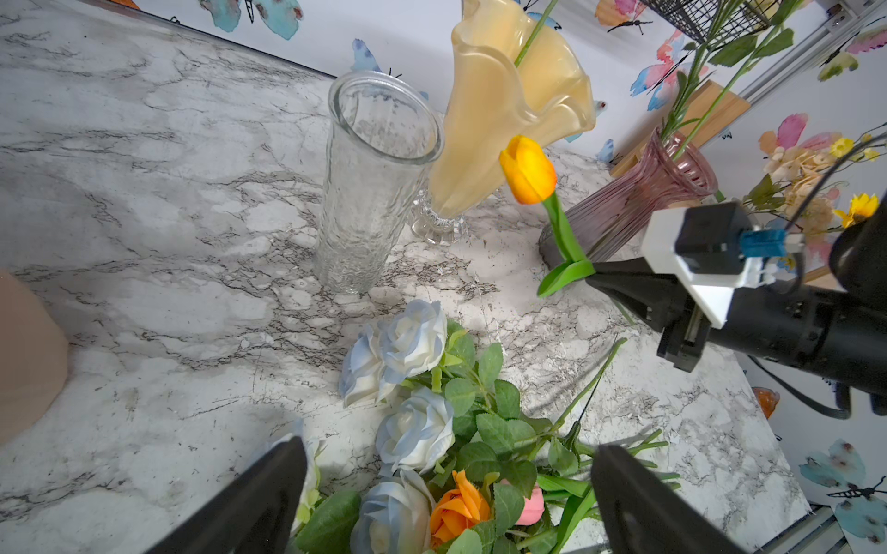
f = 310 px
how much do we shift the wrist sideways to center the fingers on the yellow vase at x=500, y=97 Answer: 4 centimetres right
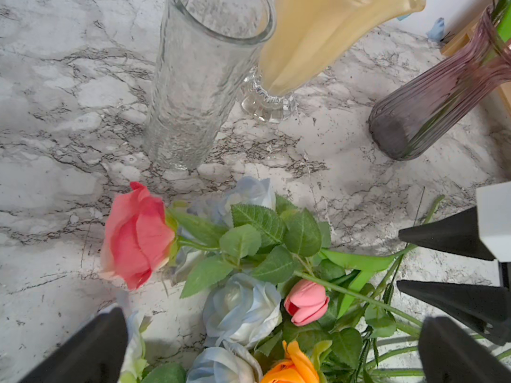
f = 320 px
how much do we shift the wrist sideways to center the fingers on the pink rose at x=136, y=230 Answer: 9 centimetres left
